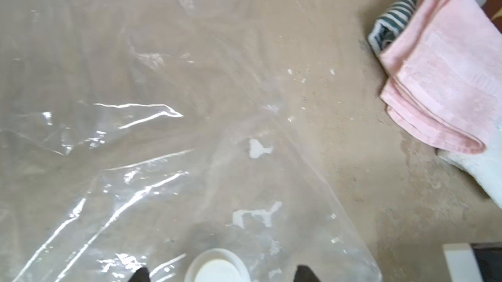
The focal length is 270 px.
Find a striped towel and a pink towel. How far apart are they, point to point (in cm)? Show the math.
Striped towel: at (390, 23), depth ≈ 38.7 cm
Pink towel: at (446, 61), depth ≈ 37.3 cm
Gap across the image ≈ 8.9 cm
Depth gap = 38.7 - 37.3 = 1.4 cm
Total distance = √(gap across the image² + depth gap²) = √(8.9² + 1.4²) = 9.0 cm
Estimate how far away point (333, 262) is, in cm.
30.0
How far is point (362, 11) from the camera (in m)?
0.43
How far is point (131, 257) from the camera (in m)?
0.23
